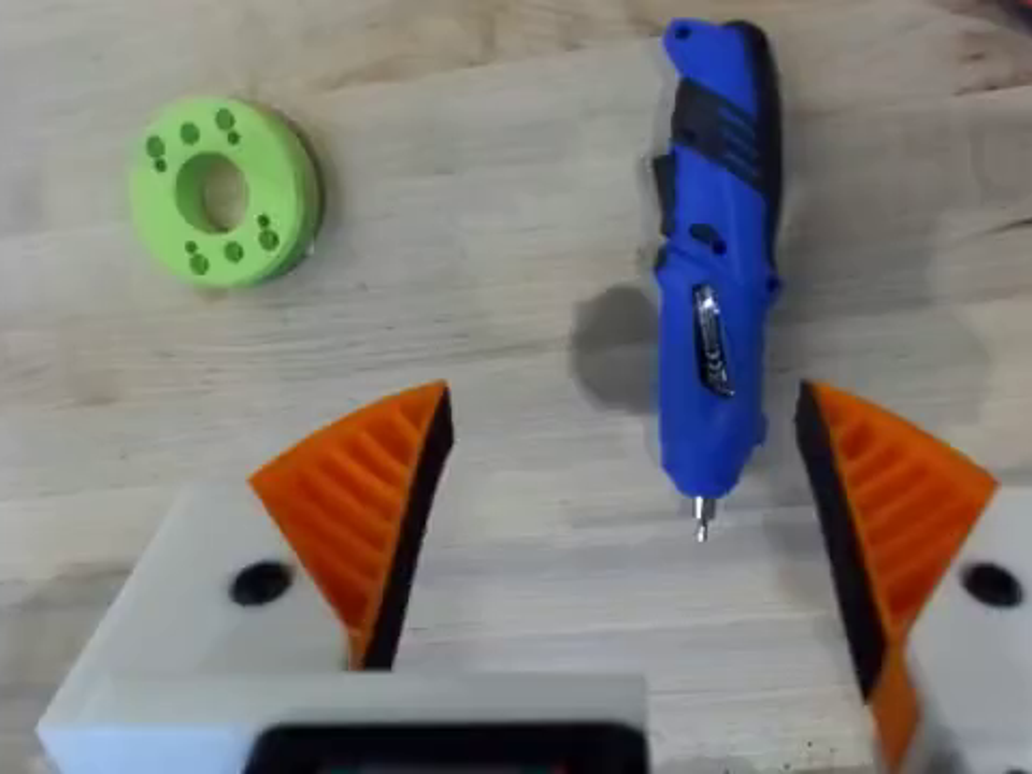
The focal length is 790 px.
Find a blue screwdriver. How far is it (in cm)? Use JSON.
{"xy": [719, 170], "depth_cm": 32.4}
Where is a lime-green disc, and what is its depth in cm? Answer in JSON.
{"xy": [203, 132], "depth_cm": 36.4}
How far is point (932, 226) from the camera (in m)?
0.35
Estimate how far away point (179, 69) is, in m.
0.38
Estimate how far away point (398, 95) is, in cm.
37.2
